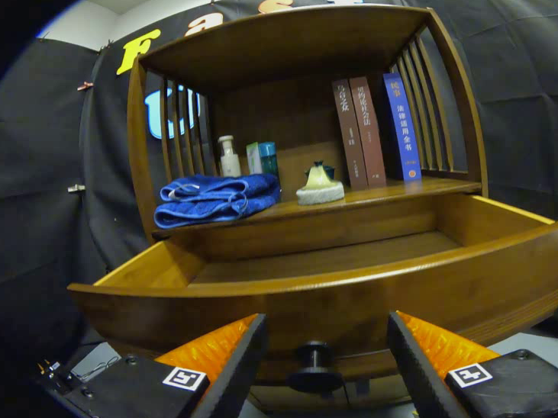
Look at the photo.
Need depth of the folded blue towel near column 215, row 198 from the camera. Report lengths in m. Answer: 0.367 m
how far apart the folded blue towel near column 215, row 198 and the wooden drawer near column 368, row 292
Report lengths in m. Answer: 0.289 m
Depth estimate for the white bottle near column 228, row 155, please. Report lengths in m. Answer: 0.593 m
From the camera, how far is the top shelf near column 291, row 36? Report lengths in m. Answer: 0.384 m
